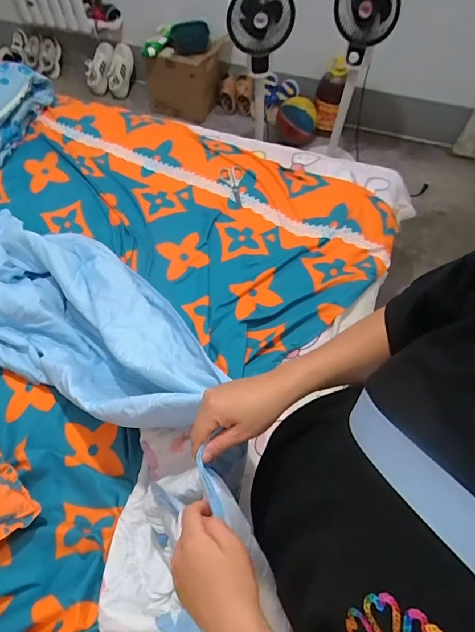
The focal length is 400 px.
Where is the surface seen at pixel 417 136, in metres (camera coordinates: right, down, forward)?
(0.983, -0.980, 2.346)

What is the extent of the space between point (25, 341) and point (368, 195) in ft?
3.594

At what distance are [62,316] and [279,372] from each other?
759mm

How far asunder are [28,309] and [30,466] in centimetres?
37.3

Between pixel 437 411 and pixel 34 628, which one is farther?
pixel 34 628

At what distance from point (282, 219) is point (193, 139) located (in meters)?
0.420

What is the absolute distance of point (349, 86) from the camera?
208.7 cm

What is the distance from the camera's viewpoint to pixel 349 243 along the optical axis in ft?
3.829

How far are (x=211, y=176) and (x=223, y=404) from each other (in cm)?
107.7

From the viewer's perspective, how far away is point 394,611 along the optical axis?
236 millimetres

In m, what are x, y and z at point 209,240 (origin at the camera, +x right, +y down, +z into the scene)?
(-0.087, -0.215, 1.173)

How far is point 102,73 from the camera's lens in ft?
7.777

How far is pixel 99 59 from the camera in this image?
2.324 meters

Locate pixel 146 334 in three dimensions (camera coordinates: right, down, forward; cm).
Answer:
(-19.8, 4.2, 84.2)

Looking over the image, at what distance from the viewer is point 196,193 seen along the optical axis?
127.7 cm

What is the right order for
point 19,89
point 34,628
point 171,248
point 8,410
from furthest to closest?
1. point 19,89
2. point 171,248
3. point 8,410
4. point 34,628

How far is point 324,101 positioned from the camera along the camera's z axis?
2.153 metres

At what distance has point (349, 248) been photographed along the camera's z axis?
45.69 inches

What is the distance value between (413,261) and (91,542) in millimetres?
1745

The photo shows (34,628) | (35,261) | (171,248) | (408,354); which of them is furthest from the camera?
(171,248)

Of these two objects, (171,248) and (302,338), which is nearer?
(302,338)

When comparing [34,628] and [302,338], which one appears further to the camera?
[302,338]

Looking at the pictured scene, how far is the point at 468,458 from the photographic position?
241 millimetres
